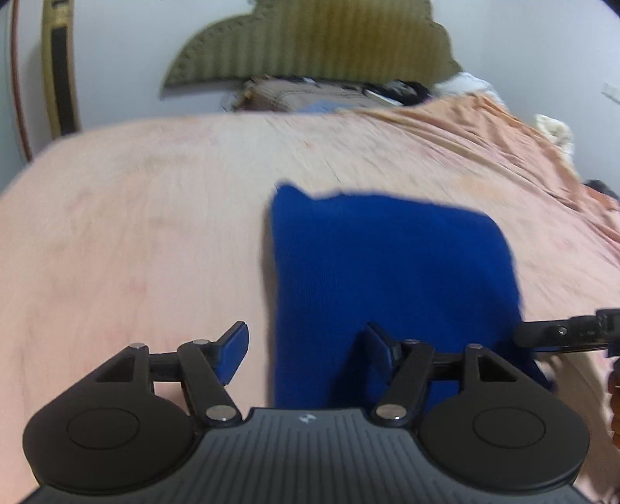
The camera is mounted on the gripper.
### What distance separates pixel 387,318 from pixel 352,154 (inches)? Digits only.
13.5

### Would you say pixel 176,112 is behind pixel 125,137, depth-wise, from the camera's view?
Yes.

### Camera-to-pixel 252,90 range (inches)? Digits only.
42.7

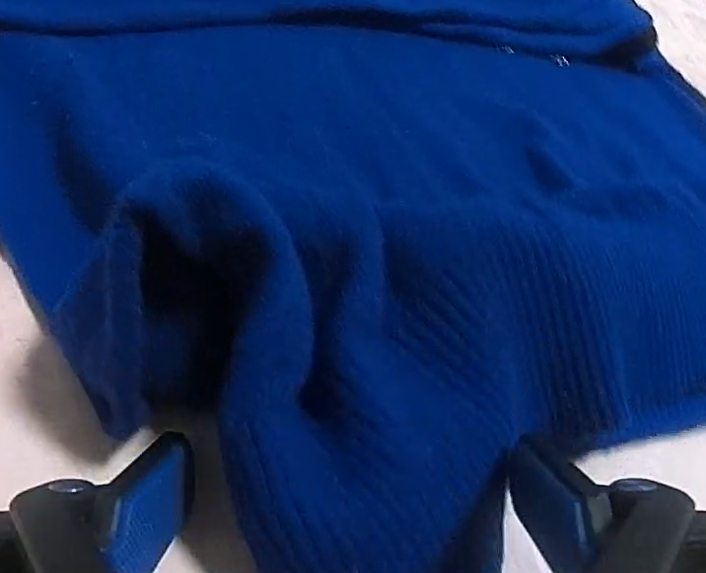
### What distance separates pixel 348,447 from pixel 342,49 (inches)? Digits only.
8.4

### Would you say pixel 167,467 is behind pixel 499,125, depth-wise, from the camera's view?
No.

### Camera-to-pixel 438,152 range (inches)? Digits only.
10.6

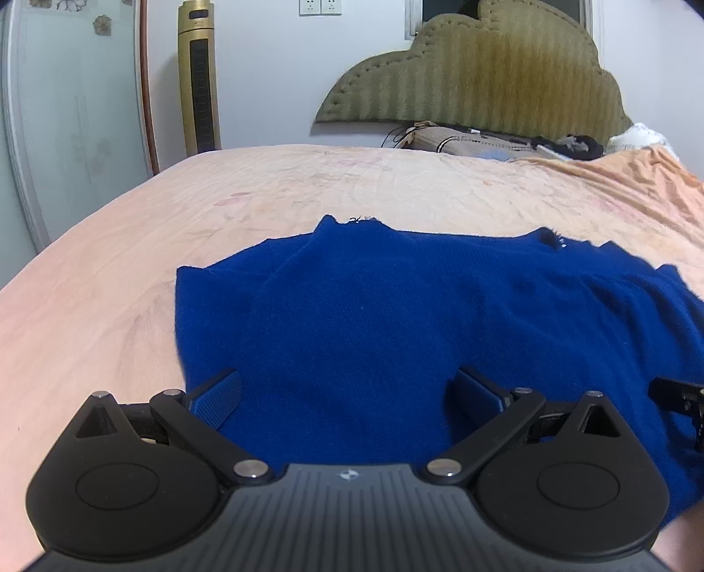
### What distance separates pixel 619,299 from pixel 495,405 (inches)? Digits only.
7.3

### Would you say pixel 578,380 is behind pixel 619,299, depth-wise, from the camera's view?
No.

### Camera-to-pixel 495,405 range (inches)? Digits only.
3.6

